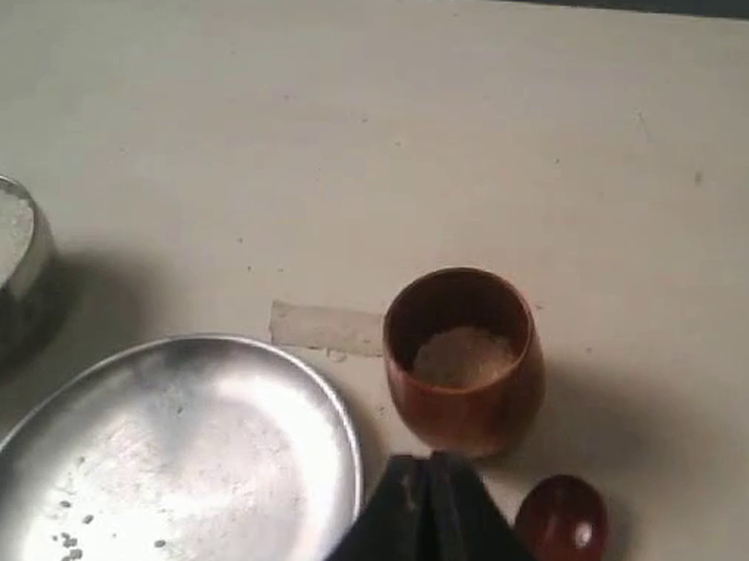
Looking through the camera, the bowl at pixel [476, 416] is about 309 millimeters away.
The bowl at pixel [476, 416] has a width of 68 millimeters.
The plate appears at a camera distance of 363 millimeters.
